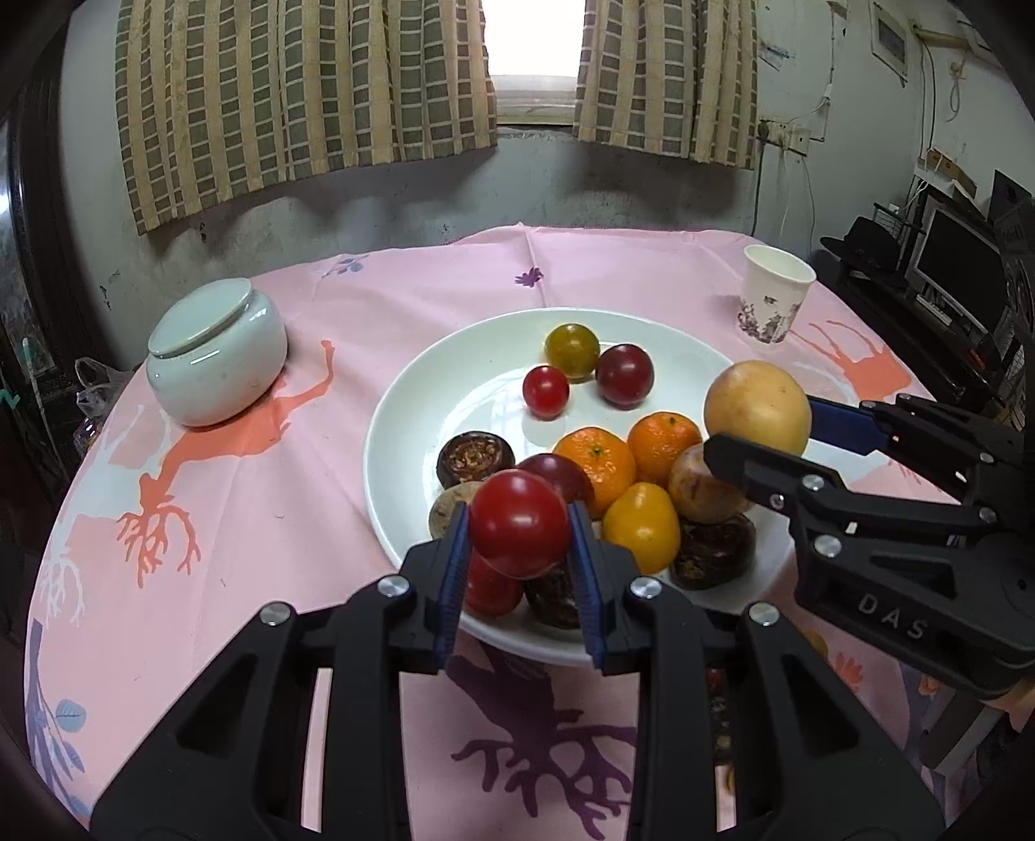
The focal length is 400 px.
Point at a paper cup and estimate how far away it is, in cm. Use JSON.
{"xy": [777, 281], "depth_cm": 26.7}
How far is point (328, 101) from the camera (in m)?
0.536
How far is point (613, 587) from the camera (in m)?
0.080
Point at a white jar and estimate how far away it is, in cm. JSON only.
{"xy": [217, 349], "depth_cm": 22.9}
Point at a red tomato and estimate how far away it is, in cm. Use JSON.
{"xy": [519, 530], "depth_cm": 10.2}
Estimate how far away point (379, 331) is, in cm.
32.4
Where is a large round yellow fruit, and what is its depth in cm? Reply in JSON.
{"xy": [756, 401], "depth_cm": 12.1}
